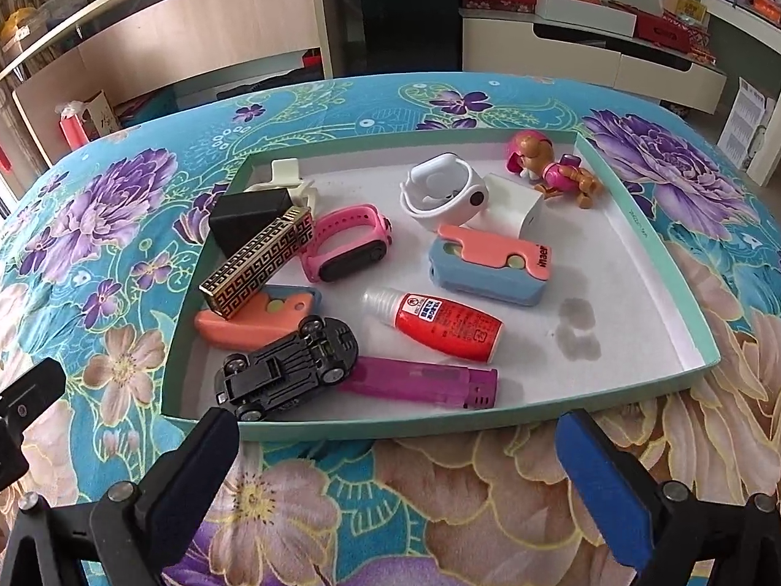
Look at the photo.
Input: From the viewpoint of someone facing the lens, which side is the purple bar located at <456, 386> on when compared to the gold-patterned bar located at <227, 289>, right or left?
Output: left
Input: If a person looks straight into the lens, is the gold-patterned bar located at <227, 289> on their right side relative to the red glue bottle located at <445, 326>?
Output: yes
